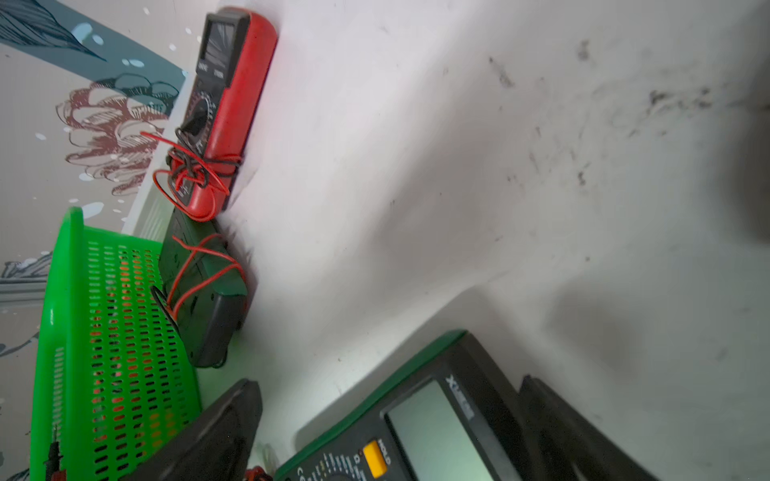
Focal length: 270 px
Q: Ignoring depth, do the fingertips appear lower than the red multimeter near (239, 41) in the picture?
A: yes
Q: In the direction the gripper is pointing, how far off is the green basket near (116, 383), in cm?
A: 9.5
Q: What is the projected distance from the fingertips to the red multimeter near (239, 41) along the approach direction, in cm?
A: 22.0
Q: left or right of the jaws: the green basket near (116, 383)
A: left
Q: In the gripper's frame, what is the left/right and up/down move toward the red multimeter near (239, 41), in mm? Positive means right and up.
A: [-132, 126]
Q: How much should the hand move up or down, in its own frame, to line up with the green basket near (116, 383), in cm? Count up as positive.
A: -12.6
